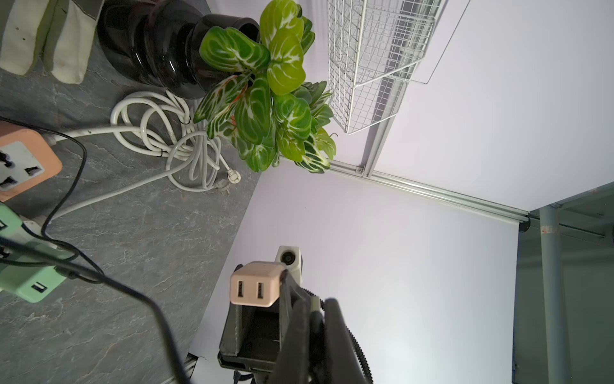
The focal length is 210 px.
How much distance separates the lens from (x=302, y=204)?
0.820 metres

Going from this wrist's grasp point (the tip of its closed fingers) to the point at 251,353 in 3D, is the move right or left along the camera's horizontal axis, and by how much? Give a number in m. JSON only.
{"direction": "left", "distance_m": 0.053}

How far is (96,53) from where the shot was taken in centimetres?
25.8

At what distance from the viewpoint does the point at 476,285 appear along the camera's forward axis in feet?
2.304

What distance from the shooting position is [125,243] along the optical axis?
354 millimetres

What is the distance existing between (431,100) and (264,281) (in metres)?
0.490

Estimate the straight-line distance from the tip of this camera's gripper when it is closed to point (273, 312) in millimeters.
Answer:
151

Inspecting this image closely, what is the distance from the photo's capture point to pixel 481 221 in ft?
2.507

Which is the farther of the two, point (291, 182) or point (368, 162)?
point (291, 182)

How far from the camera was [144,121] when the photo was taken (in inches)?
12.28

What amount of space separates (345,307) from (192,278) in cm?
46.9

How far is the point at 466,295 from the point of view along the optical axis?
0.695 m

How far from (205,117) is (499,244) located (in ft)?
3.130

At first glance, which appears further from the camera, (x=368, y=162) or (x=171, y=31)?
(x=368, y=162)

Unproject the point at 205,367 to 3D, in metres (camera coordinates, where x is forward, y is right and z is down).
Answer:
(0.672, -0.327, 0.521)

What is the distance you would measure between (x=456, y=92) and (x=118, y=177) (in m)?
0.610

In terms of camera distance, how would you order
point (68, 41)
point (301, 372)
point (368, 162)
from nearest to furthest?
point (301, 372) < point (68, 41) < point (368, 162)

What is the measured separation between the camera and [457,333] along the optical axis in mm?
665

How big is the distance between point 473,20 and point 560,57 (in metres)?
0.144

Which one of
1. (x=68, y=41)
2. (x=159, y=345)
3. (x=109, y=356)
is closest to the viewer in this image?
(x=68, y=41)

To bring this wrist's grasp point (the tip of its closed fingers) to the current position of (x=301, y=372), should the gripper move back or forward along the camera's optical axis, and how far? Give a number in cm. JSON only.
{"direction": "back", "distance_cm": 3.4}

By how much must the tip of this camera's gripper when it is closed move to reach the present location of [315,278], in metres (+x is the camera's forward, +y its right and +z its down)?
(0.643, 0.020, 0.236)

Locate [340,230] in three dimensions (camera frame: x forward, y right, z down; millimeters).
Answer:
(782, 112, 139)

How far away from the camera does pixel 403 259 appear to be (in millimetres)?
740

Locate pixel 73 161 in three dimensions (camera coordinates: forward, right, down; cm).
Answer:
(26.2, -28.8, -3.1)

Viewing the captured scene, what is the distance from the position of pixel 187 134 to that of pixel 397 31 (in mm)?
390

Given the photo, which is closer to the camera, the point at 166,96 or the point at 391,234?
the point at 166,96
